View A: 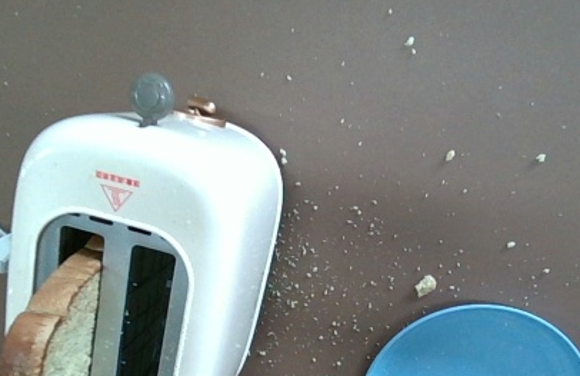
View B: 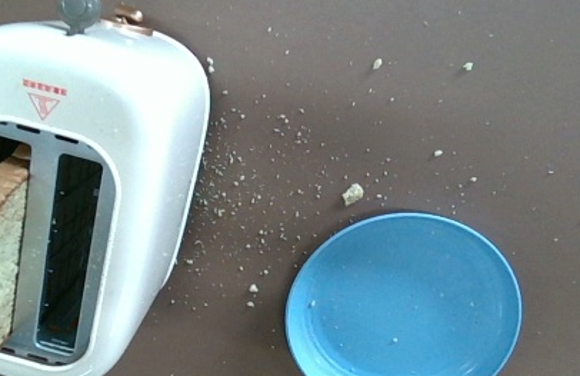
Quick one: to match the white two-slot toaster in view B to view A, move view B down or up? down
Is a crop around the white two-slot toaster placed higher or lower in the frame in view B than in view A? higher
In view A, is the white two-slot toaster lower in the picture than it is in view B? yes
